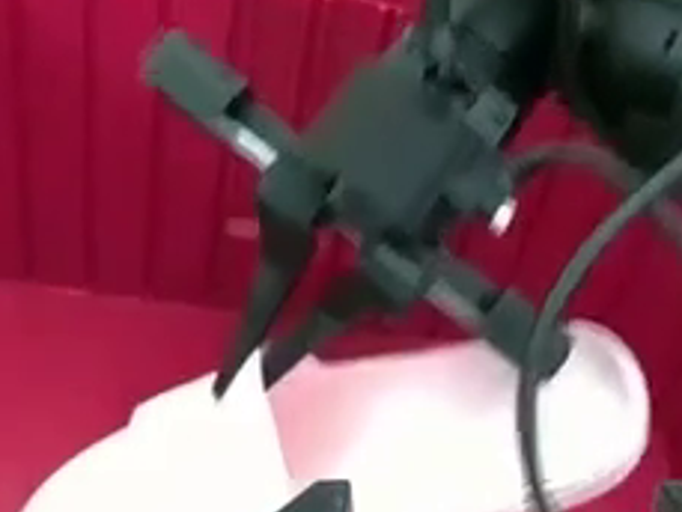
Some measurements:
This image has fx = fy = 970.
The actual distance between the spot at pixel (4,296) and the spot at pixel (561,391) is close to 0.305 metres.
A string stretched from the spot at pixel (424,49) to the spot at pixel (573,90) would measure 0.053 metres.
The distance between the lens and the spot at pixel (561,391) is 0.363 metres.
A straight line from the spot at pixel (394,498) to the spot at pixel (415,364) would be 0.063 metres long.
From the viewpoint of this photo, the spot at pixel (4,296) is 0.520 metres away.
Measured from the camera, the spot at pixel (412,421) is 0.367 metres away.
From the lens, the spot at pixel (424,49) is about 0.340 metres away.
